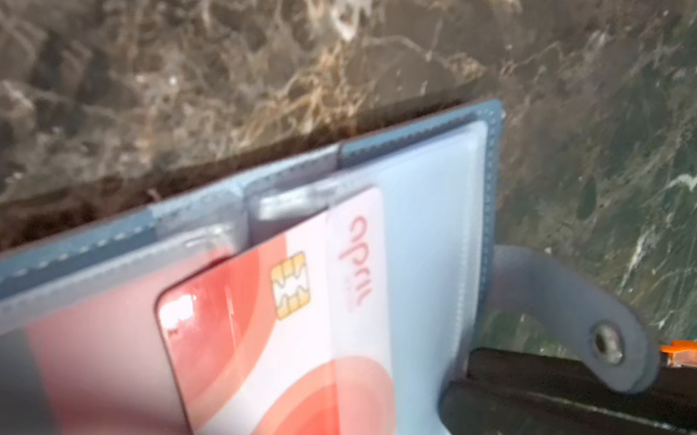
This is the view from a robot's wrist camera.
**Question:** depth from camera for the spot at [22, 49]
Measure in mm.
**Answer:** Maybe 58 mm.

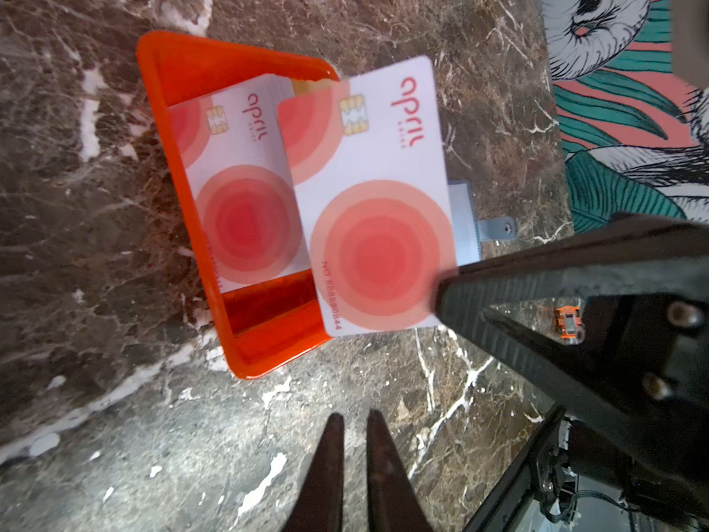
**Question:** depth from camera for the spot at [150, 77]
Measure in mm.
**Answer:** Maybe 107 mm.

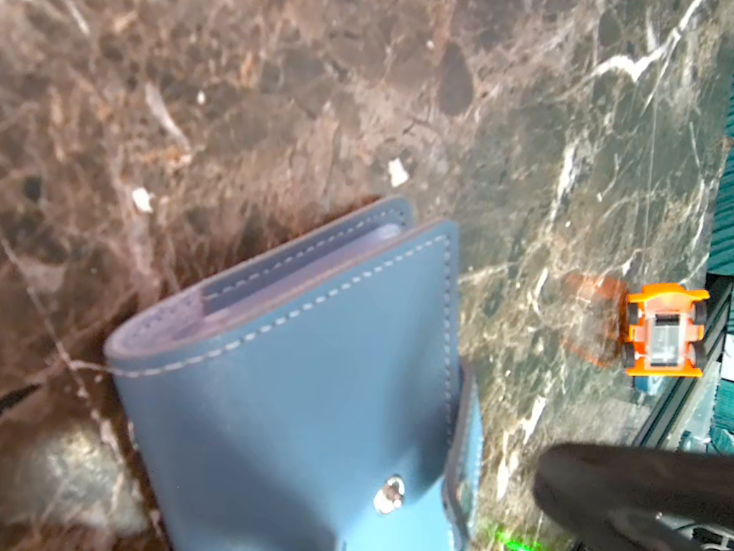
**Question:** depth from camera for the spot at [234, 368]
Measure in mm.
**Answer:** Maybe 66 mm.

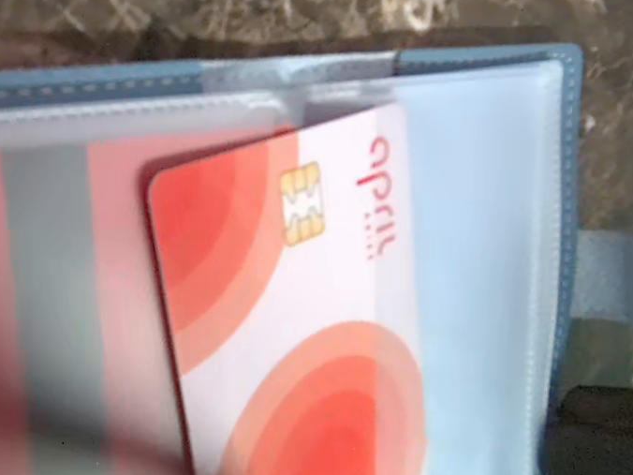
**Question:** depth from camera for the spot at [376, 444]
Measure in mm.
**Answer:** Maybe 126 mm.

